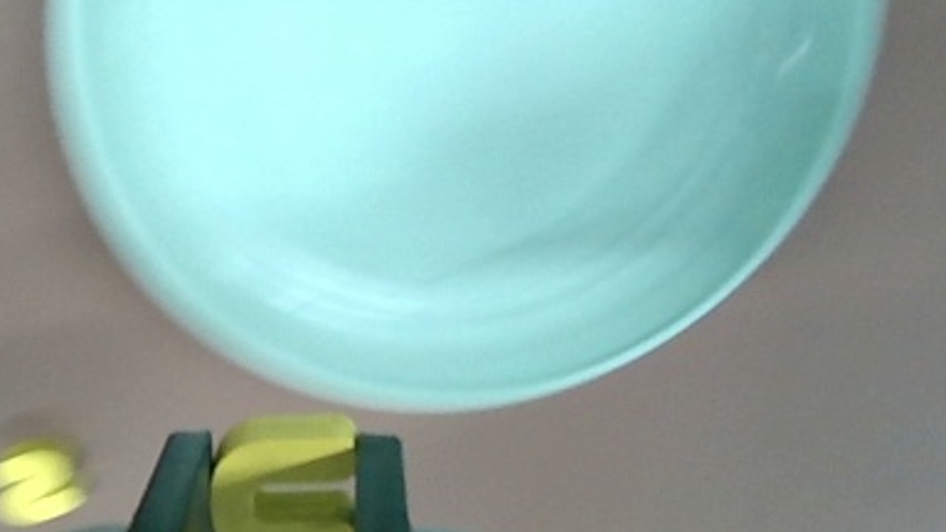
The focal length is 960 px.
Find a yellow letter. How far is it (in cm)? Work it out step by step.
Position in the image: (272, 523)
Opposite edges: (213, 488), (336, 488)
Span in pixels = 336 − 213 = 123 px
Real span ≈ 2.0 cm
Distance from the camera = focal length × real span / span in pixels = 960 × 2.0 / 123 = 15.6 cm
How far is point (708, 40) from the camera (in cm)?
25.3
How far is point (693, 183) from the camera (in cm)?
26.3
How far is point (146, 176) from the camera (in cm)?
23.8
